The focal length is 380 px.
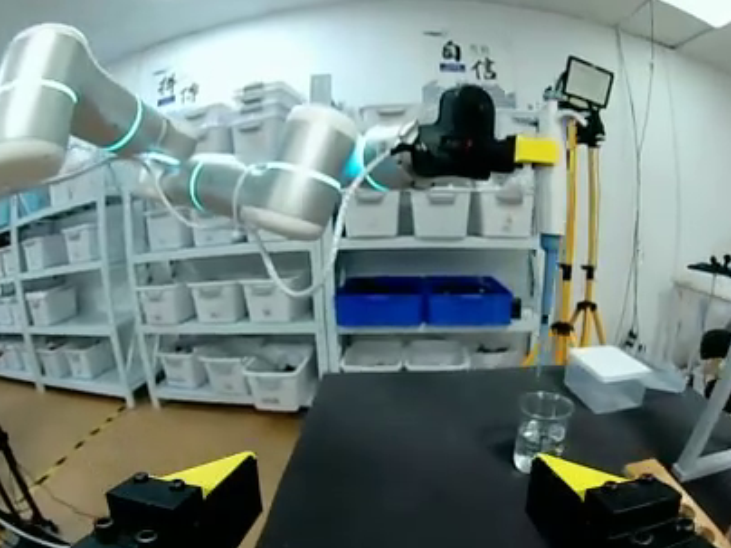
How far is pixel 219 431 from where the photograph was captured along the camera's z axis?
1.817 metres

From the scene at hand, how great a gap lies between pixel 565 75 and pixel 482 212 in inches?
30.65

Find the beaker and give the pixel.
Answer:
(543, 427)

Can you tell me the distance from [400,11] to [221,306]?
2.173 meters

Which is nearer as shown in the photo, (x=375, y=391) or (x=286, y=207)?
(x=286, y=207)

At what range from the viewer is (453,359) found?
2.038 meters

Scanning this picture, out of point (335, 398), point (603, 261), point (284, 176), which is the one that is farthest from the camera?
point (603, 261)

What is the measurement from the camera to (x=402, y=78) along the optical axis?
218.6cm

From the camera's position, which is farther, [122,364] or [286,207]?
[122,364]

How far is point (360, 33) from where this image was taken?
2170 millimetres

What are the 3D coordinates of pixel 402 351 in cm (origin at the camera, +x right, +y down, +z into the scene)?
(20.8, 43.6, 211.4)

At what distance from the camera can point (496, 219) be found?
5.549 ft

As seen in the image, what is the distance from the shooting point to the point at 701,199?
2047 millimetres

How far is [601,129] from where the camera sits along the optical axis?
1.609 m

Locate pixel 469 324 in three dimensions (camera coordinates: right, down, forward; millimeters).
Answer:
(491, 234, 1749)

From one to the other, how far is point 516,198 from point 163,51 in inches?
107.99

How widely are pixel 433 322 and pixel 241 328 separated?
0.991 meters

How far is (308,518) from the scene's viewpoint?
0.321 metres
